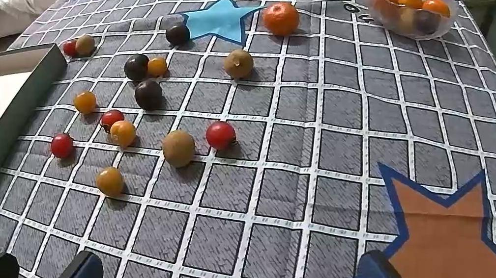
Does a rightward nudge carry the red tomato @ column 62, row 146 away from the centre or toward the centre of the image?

Toward the centre

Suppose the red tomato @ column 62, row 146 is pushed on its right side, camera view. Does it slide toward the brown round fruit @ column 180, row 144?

No

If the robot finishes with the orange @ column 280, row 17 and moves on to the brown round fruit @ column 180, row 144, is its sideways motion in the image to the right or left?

Left

